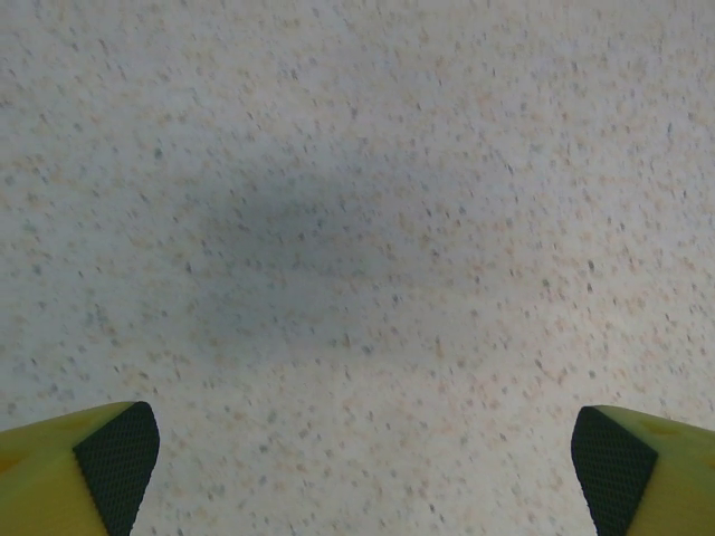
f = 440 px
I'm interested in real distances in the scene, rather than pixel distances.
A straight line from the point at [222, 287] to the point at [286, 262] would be three centimetres long.
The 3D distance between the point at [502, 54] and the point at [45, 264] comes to twenty-five centimetres.
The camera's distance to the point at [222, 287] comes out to nineteen centimetres.
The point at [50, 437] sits seven centimetres from the camera.
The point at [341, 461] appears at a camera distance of seventeen centimetres.
